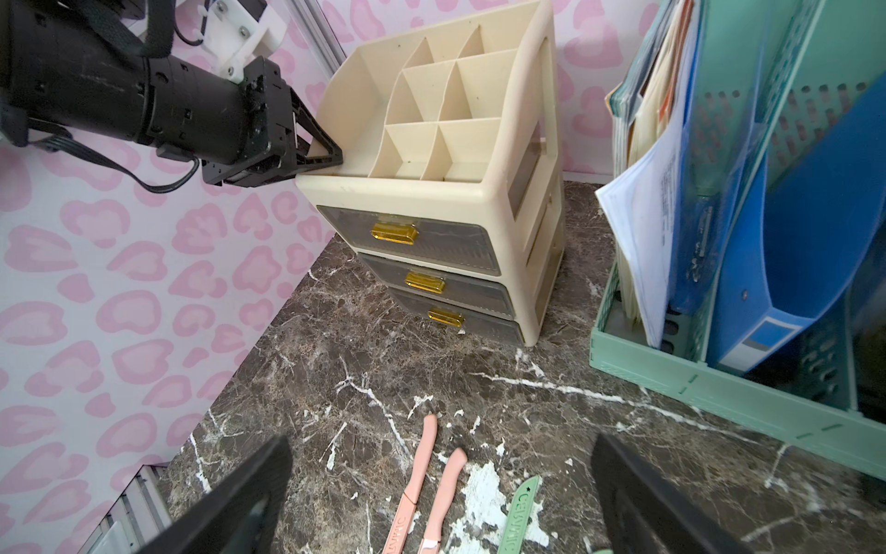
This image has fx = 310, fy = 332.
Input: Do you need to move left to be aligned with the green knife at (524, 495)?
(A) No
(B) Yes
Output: (A)
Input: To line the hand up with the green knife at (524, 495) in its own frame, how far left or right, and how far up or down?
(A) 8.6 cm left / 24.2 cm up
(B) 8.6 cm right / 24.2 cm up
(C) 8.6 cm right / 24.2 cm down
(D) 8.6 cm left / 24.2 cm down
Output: (C)
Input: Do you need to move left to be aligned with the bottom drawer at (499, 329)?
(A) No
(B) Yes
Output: (A)
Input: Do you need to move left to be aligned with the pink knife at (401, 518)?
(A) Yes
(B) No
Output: (A)
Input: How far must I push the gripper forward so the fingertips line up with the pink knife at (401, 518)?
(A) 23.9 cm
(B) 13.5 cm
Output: (B)
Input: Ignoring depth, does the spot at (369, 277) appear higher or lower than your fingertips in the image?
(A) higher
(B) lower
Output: (A)
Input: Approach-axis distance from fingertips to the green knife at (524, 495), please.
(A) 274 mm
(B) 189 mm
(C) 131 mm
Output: (C)
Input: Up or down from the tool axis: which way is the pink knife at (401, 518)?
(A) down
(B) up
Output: (A)
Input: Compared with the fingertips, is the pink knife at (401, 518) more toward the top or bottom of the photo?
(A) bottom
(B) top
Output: (A)
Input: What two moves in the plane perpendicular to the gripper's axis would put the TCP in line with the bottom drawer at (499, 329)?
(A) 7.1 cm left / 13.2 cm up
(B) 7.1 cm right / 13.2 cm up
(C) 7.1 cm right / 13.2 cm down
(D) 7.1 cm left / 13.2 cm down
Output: (C)
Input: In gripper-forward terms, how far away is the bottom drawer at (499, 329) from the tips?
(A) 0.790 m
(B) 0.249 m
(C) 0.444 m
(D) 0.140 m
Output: (B)
